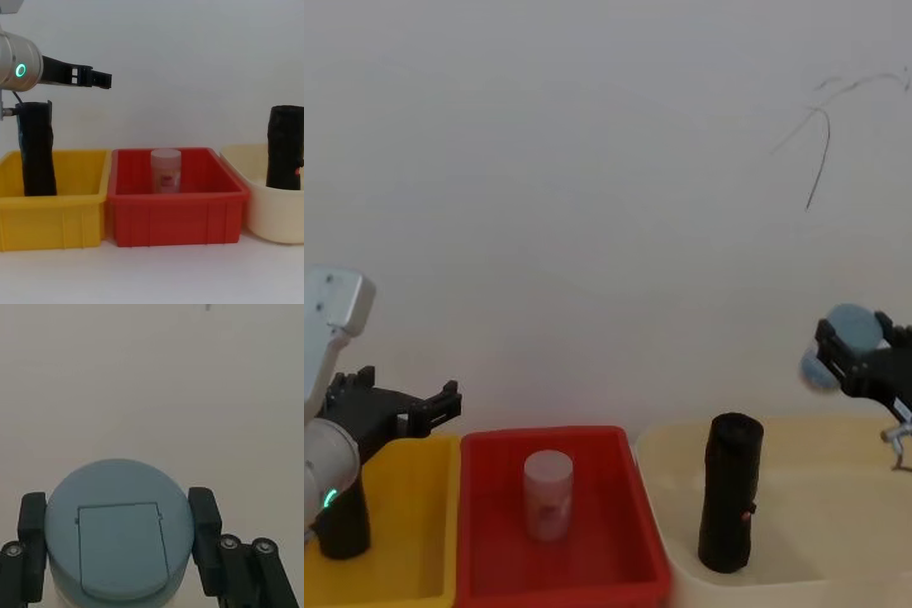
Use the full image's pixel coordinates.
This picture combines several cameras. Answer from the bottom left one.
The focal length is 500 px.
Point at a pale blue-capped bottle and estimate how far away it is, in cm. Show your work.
Pixel: (112, 530)
Edges: (44, 534), (193, 534)
Size in the image = 193 - 44 = 149 px
Actual size ≈ 4.4 cm
Depth = focal length * actual size / size in the image = 500 * 4.4 / 149 = 14.8 cm
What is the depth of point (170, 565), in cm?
14.1
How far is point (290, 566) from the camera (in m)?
0.415
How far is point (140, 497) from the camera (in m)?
0.154
